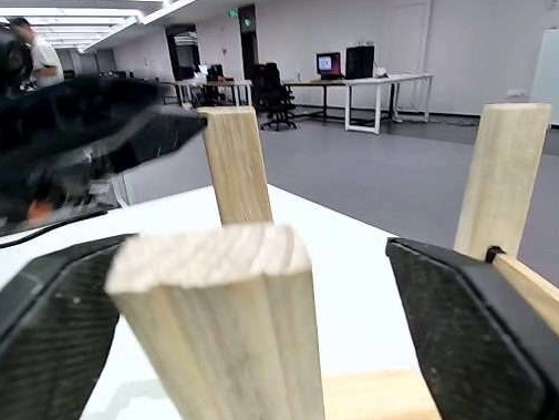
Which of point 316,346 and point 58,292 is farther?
point 316,346

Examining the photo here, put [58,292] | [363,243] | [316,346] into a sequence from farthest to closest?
1. [363,243]
2. [316,346]
3. [58,292]

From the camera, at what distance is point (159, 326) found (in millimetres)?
71

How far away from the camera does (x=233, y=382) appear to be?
81mm

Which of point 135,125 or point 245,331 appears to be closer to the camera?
point 245,331

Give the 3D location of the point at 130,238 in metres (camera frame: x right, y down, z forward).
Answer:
(-0.039, 0.008, 0.086)

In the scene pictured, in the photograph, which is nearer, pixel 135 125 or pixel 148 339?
pixel 148 339

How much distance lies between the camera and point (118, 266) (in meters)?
0.075

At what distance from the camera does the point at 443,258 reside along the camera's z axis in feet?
0.255

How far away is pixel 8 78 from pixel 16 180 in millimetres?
52

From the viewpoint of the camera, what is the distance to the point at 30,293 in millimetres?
58

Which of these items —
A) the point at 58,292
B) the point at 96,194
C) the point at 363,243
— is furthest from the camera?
the point at 363,243

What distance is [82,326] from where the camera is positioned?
0.067m

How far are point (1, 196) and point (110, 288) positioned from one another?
4.97 inches

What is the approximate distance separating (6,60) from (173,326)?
6.52 inches

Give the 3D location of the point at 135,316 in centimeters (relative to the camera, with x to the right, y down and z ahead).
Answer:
(-3.1, 2.3, 7.0)

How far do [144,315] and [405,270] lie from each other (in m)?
0.067

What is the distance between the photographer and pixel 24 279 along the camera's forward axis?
0.208ft

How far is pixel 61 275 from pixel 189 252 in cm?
2.6

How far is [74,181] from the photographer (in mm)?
169

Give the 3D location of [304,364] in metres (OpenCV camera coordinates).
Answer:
(0.006, 0.039, 0.083)

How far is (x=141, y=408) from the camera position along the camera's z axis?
27.7 centimetres

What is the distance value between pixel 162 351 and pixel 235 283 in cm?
2.5
